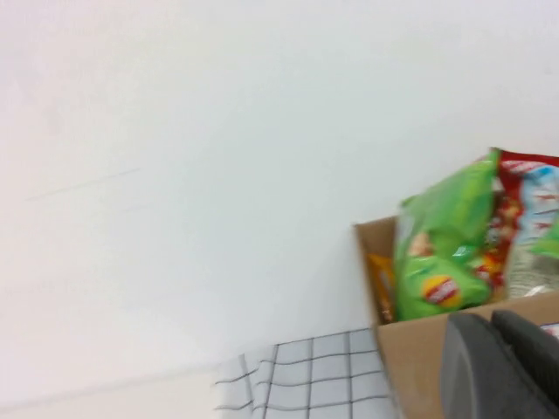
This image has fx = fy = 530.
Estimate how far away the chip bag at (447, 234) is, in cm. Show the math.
Real size ~ 8.5 cm
Endpoints: (397, 232), (484, 237)
Size in pixels = sqrt((484 - 397)**2 + (237 - 232)**2) = 87 px
Distance = focal length * real size / size in pixels = 530 * 8.5 / 87 = 51.8 cm
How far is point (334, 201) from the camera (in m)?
0.636
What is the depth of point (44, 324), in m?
0.725
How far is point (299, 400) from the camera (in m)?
0.618
